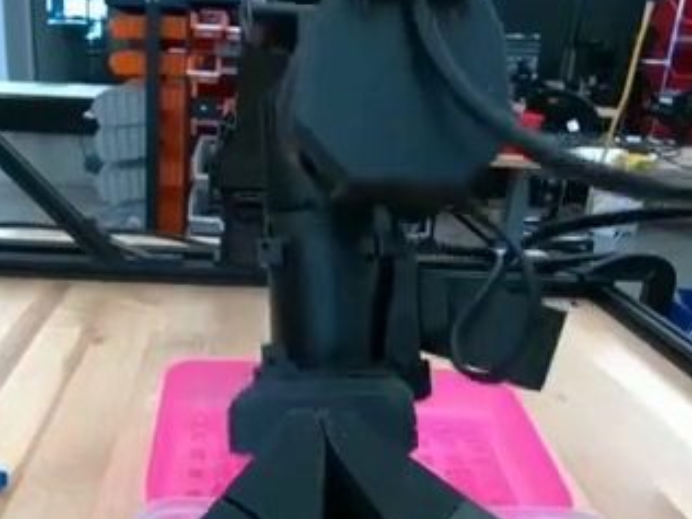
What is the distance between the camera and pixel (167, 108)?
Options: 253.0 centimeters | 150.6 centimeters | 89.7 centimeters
253.0 centimeters
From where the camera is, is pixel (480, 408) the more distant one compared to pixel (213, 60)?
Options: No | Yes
No
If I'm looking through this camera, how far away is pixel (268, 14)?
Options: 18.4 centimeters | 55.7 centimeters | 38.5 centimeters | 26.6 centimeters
26.6 centimeters
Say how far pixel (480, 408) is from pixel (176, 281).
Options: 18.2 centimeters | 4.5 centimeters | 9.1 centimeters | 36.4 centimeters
36.4 centimeters
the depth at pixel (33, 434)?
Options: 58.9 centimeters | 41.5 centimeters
41.5 centimeters
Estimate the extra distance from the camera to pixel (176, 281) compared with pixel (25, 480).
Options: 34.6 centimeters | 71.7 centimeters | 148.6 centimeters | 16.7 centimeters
34.6 centimeters
